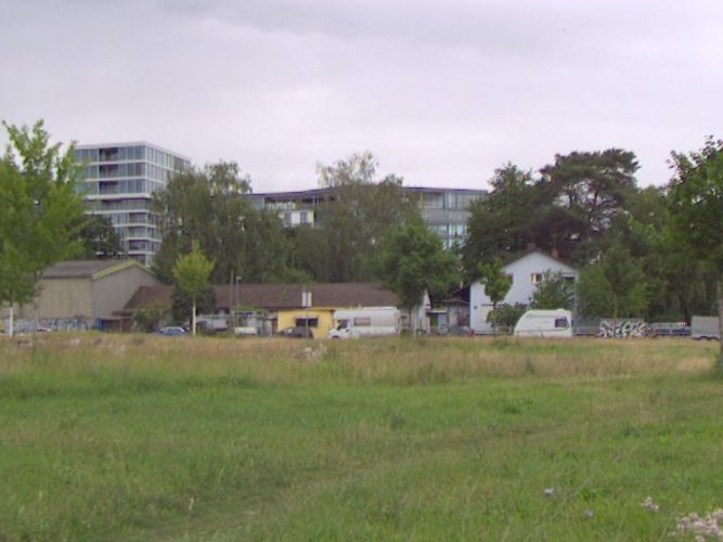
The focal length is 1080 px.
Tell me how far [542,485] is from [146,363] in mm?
14837

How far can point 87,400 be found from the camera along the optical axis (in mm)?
17624

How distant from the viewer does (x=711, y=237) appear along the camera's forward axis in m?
24.7

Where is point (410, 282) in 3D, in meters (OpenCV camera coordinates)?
(2.19, 0.55, 50.63)

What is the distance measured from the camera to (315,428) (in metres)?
12.6

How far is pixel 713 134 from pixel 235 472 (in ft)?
59.6

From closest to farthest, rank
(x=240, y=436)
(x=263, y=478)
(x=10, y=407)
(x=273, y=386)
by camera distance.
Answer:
(x=263, y=478) → (x=240, y=436) → (x=10, y=407) → (x=273, y=386)

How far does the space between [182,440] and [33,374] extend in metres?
9.40

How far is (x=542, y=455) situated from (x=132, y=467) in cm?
378

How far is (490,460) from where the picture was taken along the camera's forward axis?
1005 cm

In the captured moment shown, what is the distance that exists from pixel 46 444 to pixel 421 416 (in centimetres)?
548

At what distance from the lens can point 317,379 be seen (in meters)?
21.1

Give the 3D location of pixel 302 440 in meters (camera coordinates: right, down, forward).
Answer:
(-0.61, 1.67, 10.92)

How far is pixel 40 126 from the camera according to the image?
103 ft

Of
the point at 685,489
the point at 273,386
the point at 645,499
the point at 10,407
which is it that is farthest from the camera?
the point at 273,386

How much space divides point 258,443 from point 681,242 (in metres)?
17.0

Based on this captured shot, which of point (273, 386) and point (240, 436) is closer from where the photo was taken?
point (240, 436)

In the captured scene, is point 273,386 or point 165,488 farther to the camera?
point 273,386

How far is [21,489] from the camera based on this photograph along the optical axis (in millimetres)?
7715

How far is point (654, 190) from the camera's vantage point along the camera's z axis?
25.0m

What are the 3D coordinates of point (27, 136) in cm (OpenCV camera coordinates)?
(-990, -385, 3136)

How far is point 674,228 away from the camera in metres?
25.0
